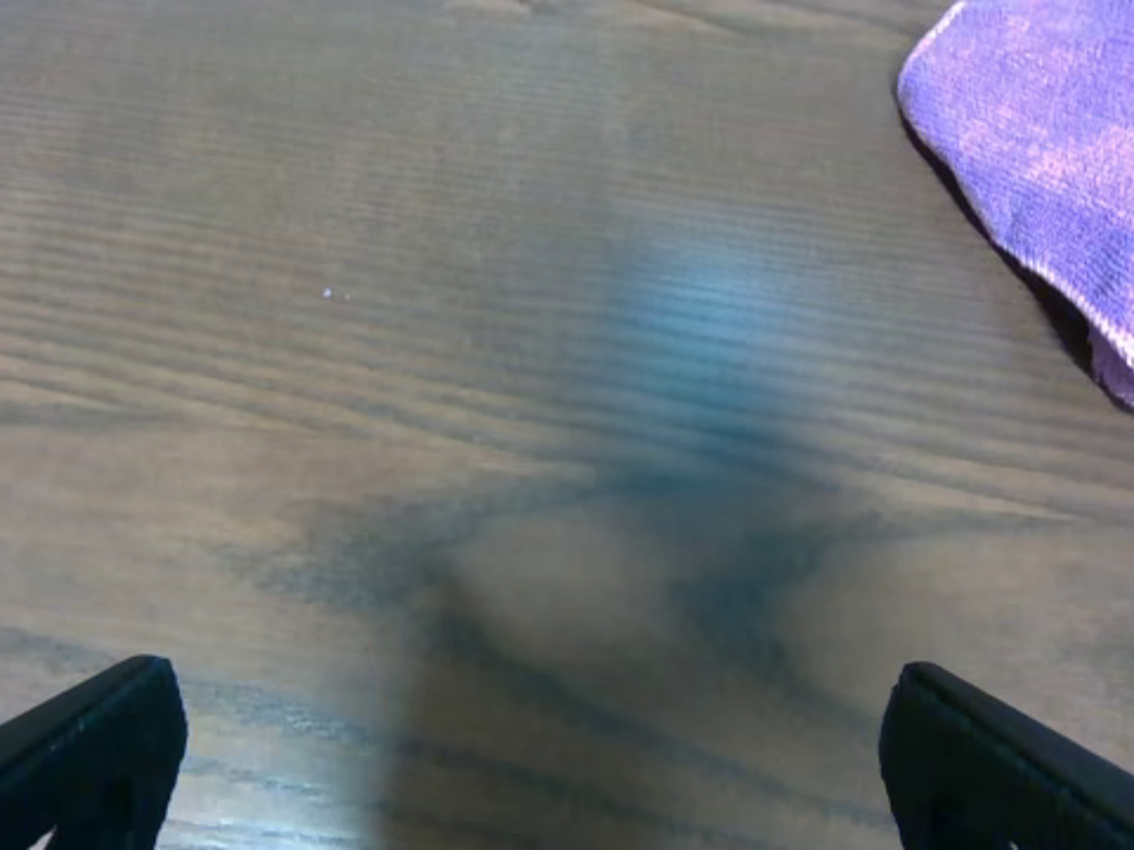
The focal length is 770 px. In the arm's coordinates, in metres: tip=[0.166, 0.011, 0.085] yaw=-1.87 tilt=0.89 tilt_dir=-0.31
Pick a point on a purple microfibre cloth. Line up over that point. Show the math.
Purple microfibre cloth: pixel (1090, 107)
Spot straight below the gripper: (510, 740)
Offset right in the image ≈ 0.179 m
Offset up in the image ≈ 0.186 m
Image right, in the arm's axes = (cos(yaw), sin(yaw)) = (cos(-1.87), sin(-1.87)) = (-0.295, -0.956)
Image up, in the arm's axes = (-sin(yaw), cos(yaw)) = (0.956, -0.295)
Move = offset right × image right + offset up × image up = 0.179 × (-0.295, -0.956) + 0.186 × (0.956, -0.295) = (0.125, -0.226) m
Goal = tip + move = (0.166, 0.011) + (0.125, -0.226) = (0.291, -0.215) m
Length of the move = √(0.125² + (-0.226)²) = 0.258 m
Lined up before moving (within 0.02 m)? 0.258 ≥ 0.02, so no
